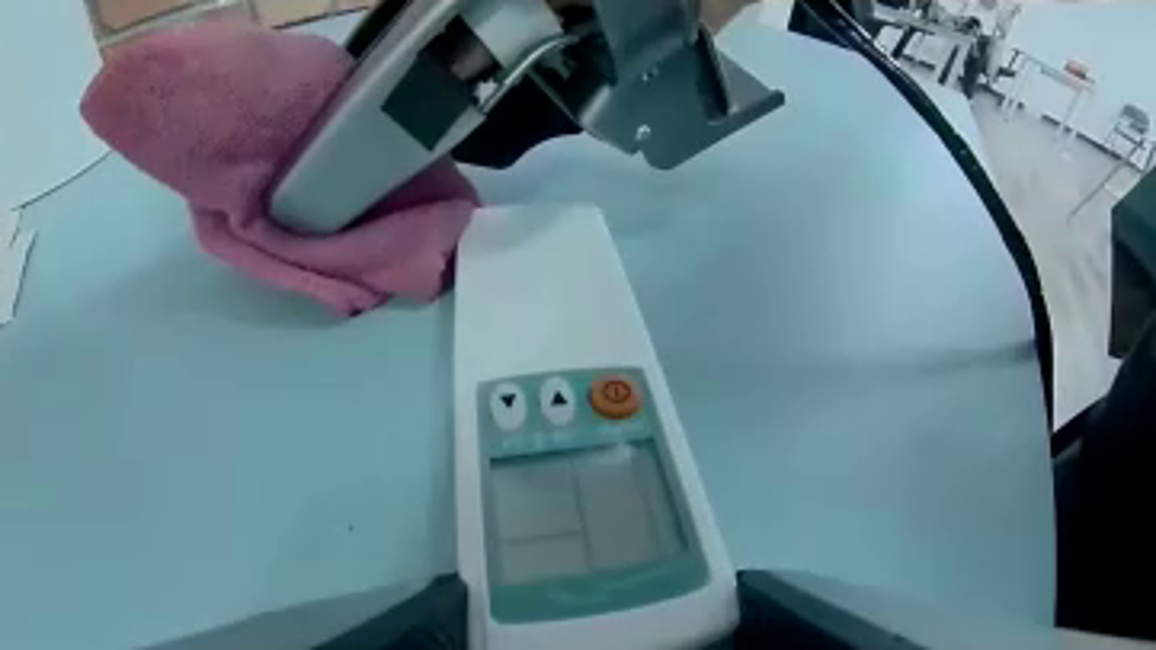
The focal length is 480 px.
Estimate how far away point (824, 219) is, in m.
0.247
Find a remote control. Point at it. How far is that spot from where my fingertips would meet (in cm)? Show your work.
Where the fingertips would meet: pixel (635, 561), depth ≈ 11.0 cm
Remote control: pixel (568, 433), depth ≈ 10.9 cm
Forward = object depth - fingertip depth = 10.9 - 11.0 = -0.1 cm
Right of the fingertips ≈ -1.6 cm
Down from the fingertips ≈ -3.2 cm
Straight-line distance = sqrt(forward^2 + right^2 + down^2) = sqrt((-0.1)^2 + (-1.6)^2 + (-3.2)^2) = 3.6 cm
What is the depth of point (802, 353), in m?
0.172
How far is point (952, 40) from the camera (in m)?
2.466
